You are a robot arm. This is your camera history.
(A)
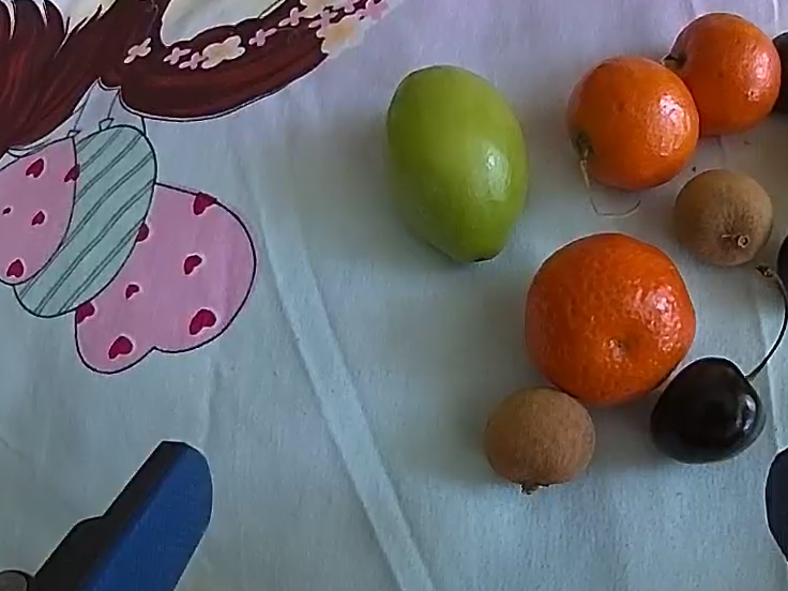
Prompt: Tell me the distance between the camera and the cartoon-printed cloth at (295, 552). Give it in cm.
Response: ~15 centimeters

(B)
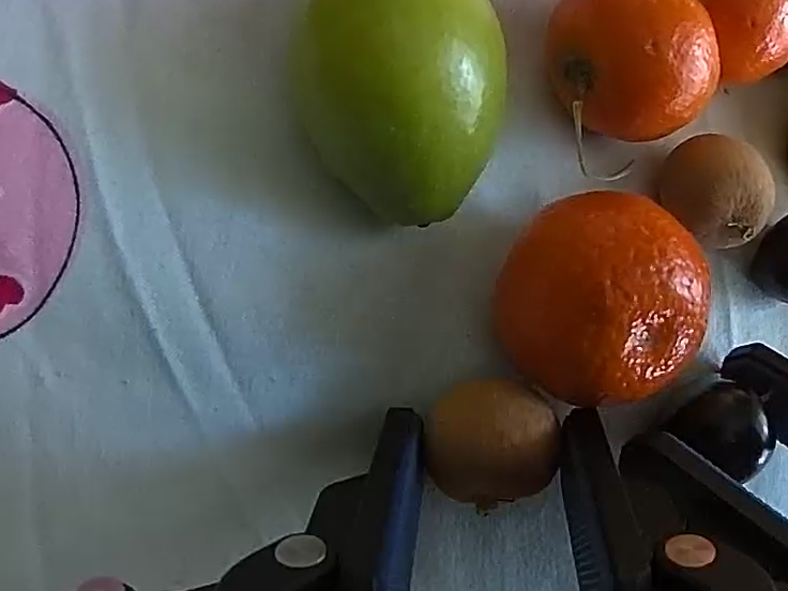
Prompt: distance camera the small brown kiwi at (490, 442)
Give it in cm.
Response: ~11 centimeters

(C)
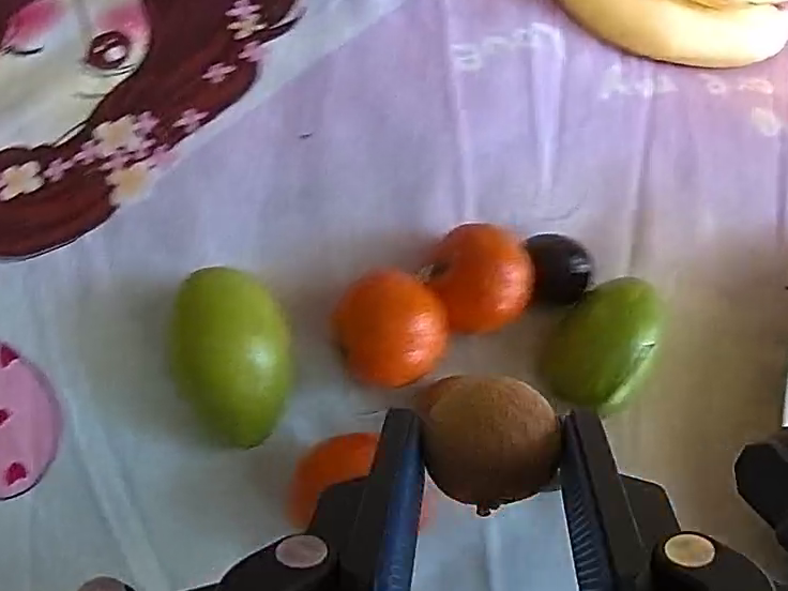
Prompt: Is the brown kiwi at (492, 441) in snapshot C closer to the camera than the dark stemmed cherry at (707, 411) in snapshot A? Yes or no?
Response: yes

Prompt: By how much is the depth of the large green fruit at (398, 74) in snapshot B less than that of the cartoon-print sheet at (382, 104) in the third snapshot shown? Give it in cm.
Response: 15 centimeters

